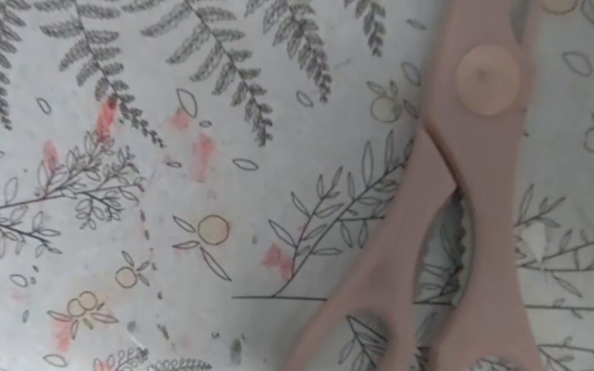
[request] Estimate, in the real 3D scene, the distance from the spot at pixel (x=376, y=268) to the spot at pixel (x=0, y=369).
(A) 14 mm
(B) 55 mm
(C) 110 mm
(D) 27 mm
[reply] (C)
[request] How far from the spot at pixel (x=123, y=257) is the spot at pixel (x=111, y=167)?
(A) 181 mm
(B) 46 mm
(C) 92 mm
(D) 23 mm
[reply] (D)
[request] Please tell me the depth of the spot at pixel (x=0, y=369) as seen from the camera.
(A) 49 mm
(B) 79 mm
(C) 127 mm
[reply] (C)
